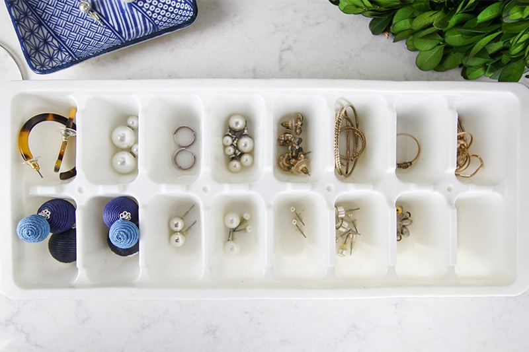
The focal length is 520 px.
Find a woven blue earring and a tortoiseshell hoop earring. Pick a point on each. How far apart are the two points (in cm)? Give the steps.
Woven blue earring: at (122, 226), depth ≈ 26.6 cm
Tortoiseshell hoop earring: at (65, 140), depth ≈ 28.2 cm
Gap in the image plane ≈ 5.8 cm
Depth gap = 28.2 − 26.6 = 1.6 cm
Distance = √(gap in the image plane² + depth gap²) = √(5.8² + 1.6²) = 6.0 cm
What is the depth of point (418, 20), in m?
0.266
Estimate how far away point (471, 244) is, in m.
0.303
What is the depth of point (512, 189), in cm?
28.4
